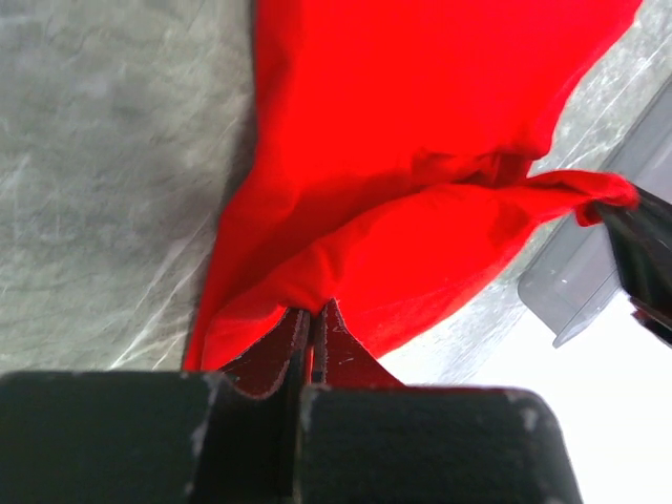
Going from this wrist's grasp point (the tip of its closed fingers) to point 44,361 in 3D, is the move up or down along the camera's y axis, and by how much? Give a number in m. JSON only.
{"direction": "down", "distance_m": 0.022}

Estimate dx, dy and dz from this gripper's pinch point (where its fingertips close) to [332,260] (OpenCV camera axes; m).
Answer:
(0.005, -0.015, 0.018)

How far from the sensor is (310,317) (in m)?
0.120

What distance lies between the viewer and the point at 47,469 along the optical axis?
0.029 m

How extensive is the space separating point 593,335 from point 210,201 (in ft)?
2.584

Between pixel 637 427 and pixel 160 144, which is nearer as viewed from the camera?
pixel 160 144

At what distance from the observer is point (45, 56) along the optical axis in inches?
3.91

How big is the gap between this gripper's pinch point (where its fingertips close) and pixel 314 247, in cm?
3.0

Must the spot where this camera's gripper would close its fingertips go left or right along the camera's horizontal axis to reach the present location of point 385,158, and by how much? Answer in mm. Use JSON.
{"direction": "right", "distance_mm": 30}

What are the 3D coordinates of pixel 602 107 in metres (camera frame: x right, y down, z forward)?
(0.248, -0.136, 0.376)

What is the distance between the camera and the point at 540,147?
26.9 cm

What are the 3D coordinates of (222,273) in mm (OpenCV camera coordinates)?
(-48, 8, 175)

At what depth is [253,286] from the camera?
0.189 metres

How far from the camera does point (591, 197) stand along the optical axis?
22.9cm

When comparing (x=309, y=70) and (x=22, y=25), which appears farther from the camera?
(x=309, y=70)

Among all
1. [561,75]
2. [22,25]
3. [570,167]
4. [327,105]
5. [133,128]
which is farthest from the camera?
[570,167]

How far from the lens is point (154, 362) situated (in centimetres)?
18.9

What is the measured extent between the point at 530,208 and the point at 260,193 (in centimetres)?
14.6

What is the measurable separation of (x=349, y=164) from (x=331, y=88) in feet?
0.124

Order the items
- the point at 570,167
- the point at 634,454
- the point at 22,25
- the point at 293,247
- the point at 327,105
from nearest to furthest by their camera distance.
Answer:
the point at 22,25
the point at 327,105
the point at 293,247
the point at 570,167
the point at 634,454

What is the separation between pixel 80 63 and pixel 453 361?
59.3 cm

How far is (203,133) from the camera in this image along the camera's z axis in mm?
138

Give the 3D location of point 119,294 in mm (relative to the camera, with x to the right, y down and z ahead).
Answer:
(-81, 15, 154)

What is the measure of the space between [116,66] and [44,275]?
7.0cm

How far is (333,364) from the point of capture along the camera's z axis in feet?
0.274

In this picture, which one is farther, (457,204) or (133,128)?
(457,204)

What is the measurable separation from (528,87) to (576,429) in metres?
0.732
